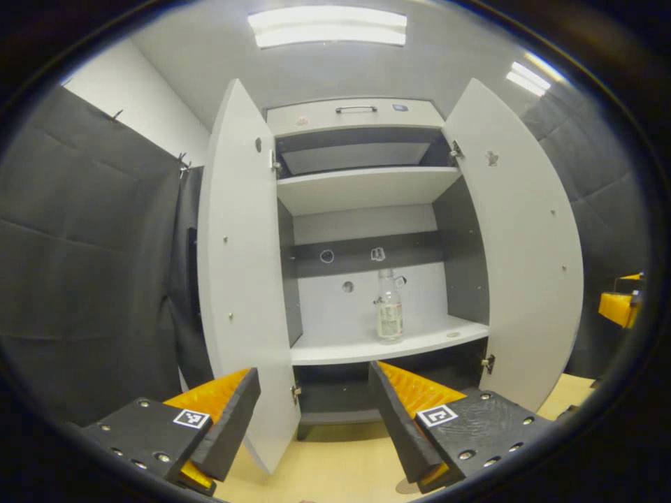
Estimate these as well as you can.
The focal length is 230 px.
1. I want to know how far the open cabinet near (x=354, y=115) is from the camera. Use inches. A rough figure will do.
21
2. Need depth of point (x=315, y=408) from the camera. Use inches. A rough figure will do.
18
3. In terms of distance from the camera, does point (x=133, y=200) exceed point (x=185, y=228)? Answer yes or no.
No.
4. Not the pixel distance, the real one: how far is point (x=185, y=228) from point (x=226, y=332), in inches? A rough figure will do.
41
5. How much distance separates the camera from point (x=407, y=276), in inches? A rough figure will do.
29
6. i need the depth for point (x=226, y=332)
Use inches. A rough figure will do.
8
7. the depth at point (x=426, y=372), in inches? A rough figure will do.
24
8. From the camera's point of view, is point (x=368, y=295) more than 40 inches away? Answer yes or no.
No.
